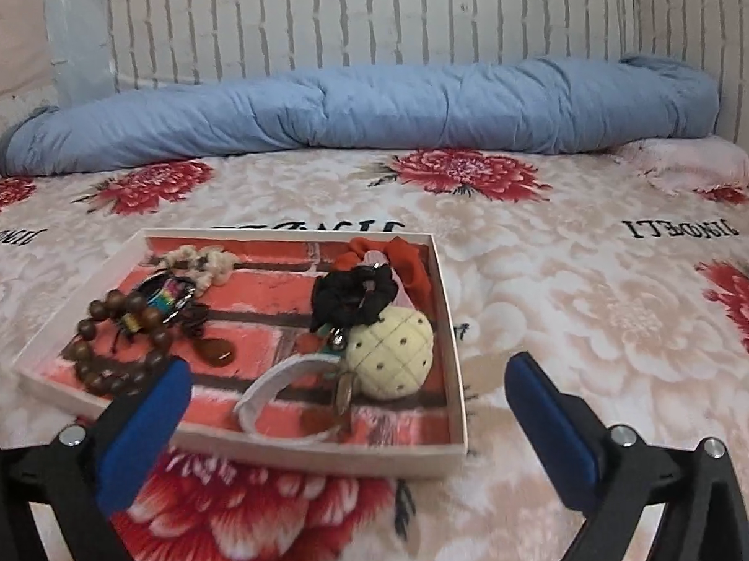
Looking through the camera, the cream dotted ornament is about 230 millimetres away.
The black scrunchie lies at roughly 265 millimetres from the camera.
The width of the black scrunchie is 63 millimetres.
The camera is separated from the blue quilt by 680 millimetres.
